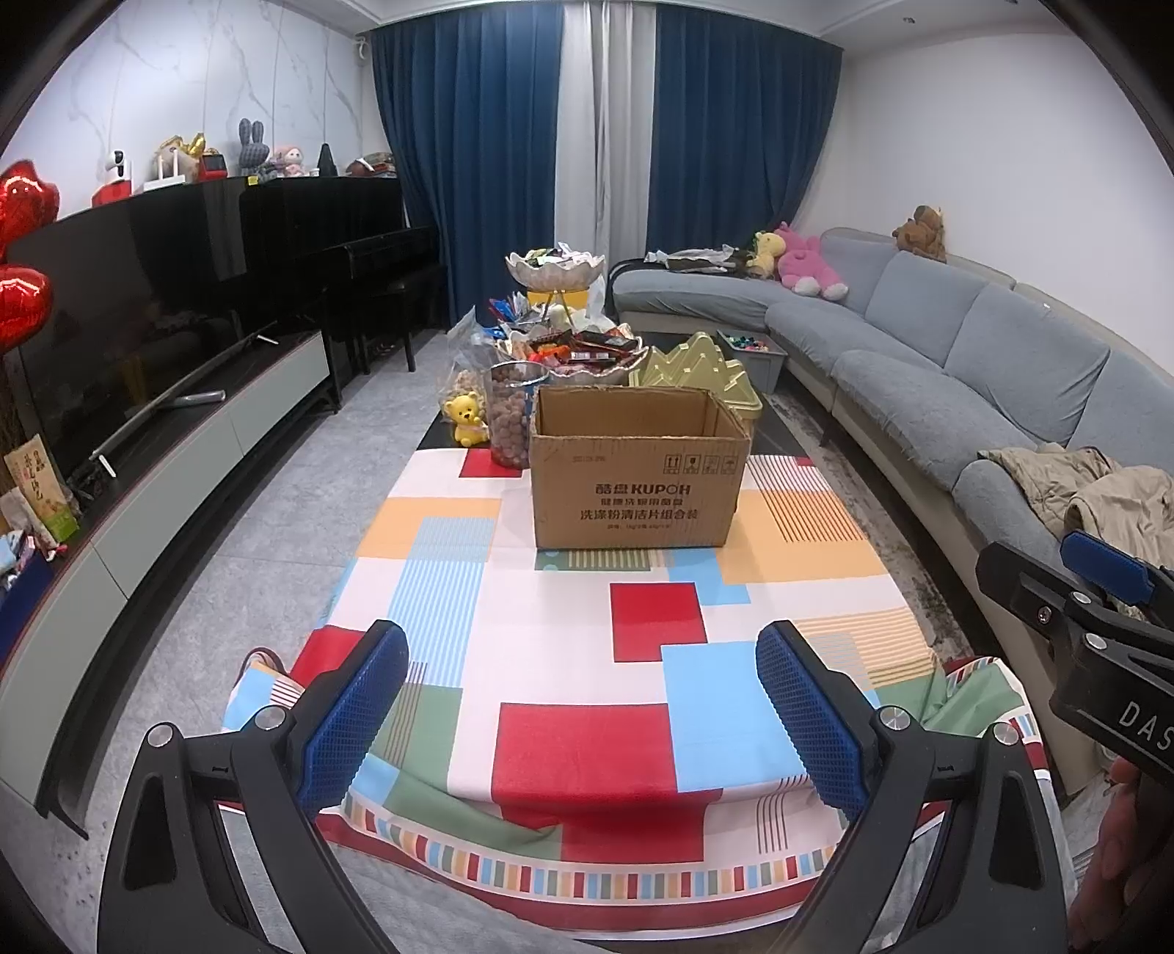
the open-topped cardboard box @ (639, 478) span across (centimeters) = 23
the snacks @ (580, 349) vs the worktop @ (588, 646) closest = worktop
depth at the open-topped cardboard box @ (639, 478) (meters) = 0.47
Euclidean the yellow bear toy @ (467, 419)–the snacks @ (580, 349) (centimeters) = 23
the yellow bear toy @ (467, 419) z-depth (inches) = 28
